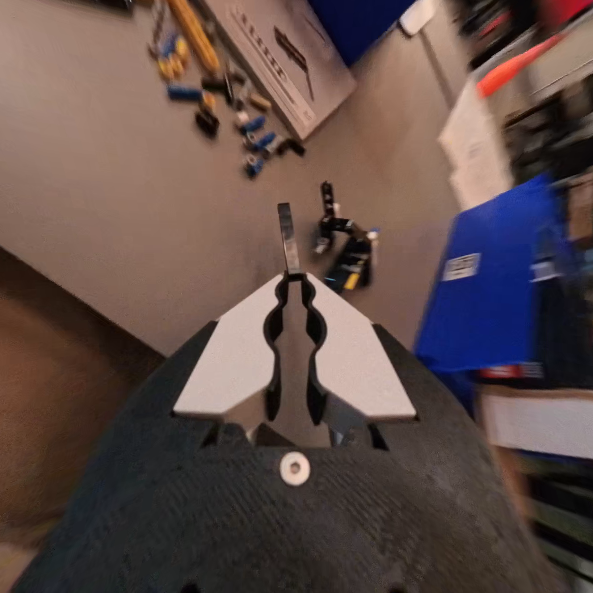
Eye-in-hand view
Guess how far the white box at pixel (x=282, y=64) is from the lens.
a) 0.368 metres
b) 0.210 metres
b)
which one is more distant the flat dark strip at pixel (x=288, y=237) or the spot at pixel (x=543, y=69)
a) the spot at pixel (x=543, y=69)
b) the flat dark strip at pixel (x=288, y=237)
a)
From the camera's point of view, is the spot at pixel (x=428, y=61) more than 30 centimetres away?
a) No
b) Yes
b)
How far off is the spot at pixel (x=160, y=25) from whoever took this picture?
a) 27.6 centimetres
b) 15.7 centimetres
b)
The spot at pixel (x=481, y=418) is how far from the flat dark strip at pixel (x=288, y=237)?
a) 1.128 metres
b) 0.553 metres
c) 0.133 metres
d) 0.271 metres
d)
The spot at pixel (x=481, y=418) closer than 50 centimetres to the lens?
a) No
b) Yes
b)
